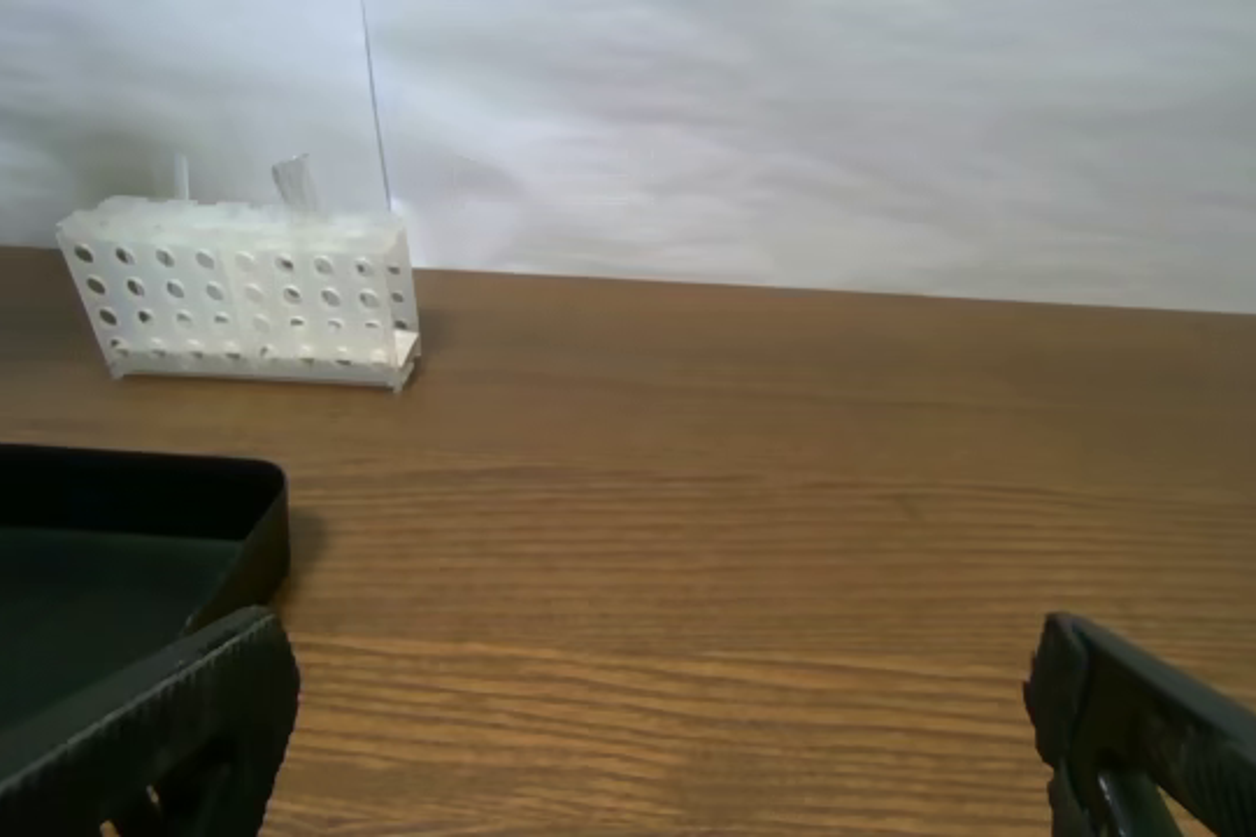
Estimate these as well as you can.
**Question:** real length of the rack at <238, 296>? [cm] Just the number.
**Answer:** 19

**Question:** How wide does the hand have to open to take the rack at <238, 296>? [cm] Just the number.
**Answer:** 10

**Question:** What is the distance between the camera and the rack at <238, 296>? [cm] Just the number.
**Answer:** 44

